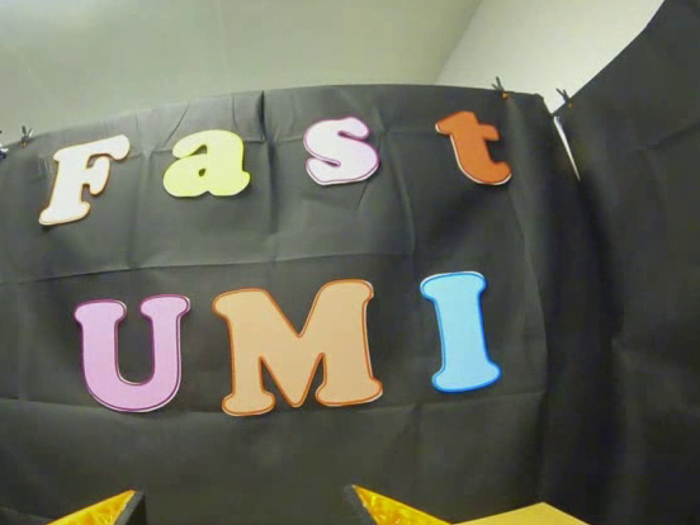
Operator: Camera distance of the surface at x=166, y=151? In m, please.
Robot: About 1.059 metres.
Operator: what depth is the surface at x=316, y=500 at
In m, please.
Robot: About 0.731 metres.
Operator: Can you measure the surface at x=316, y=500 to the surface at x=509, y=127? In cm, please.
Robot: About 127.2 centimetres.
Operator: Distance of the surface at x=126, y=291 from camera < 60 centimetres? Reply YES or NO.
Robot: NO.
